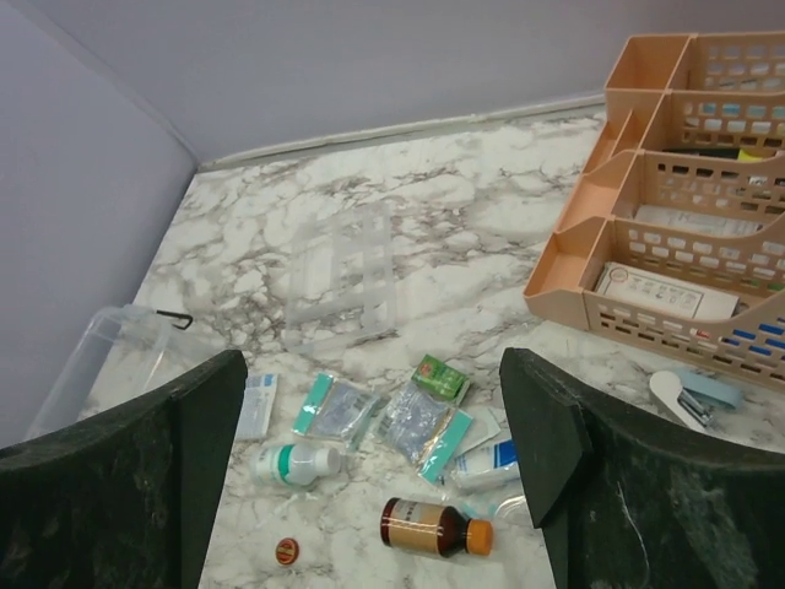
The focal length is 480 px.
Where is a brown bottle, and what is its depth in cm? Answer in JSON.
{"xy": [429, 528], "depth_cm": 43.0}
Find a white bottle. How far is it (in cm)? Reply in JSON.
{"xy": [296, 465], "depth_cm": 51.9}
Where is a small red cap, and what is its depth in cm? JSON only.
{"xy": [287, 551], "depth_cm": 51.7}
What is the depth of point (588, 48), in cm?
58.7
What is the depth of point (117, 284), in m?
0.870
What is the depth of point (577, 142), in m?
0.614
